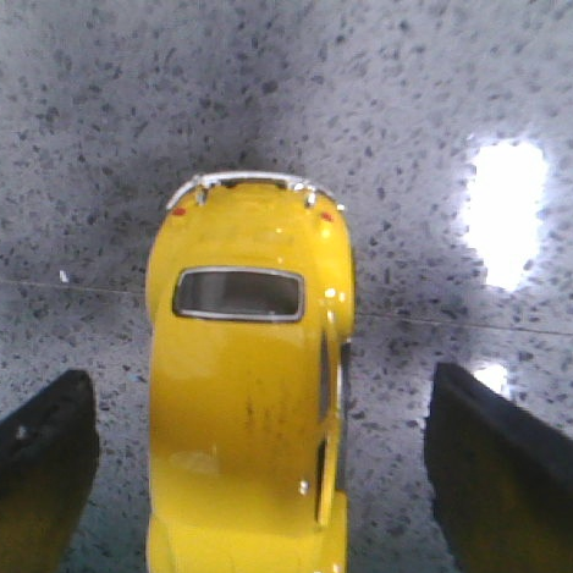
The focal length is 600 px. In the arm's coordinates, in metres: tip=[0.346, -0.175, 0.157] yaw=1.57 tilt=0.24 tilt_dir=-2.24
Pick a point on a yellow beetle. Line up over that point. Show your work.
Yellow beetle: at (251, 292)
Spot straight below the gripper: (254, 440)
Error right in the image ≈ -0.002 m
Error up in the image ≈ 0.028 m
Image right, in the arm's axes = (cos(yaw), sin(yaw)) = (cos(1.57), sin(1.57)) = (0.001, 1.000)
Image up, in the arm's axes = (-sin(yaw), cos(yaw)) = (-1.000, 0.001)
Move = error right · image right + error up · image up = -0.002 · (0.001, 1.000) + 0.028 · (-1.000, 0.001) = (-0.028, -0.002) m
New position = tip + move = (0.346, -0.175) + (-0.028, -0.002) = (0.318, -0.177) m
Length of the move = √((-0.028)² + (-0.002)²) = 0.028 m
Lined up to begin with (within 0.02 m)? 0.028 ≥ 0.02, so no
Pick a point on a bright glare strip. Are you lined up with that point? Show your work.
Bright glare strip: at (506, 188)
Spot straight below the gripper: (254, 440)
Error right in the image ≈ 0.049 m
Error up in the image ≈ 0.048 m
Image right, in the arm's axes = (cos(yaw), sin(yaw)) = (cos(1.57), sin(1.57)) = (0.001, 1.000)
Image up, in the arm's axes = (-sin(yaw), cos(yaw)) = (-1.000, 0.001)
Move = error right · image right + error up · image up = 0.049 · (0.001, 1.000) + 0.048 · (-1.000, 0.001) = (-0.048, 0.049) m
New position = tip + move = (0.346, -0.175) + (-0.048, 0.049) = (0.298, -0.126) m
Length of the move = √((-0.048)² + 0.049²) = 0.069 m
Lined up (within 0.02 m)? 0.069 ≥ 0.02, so no
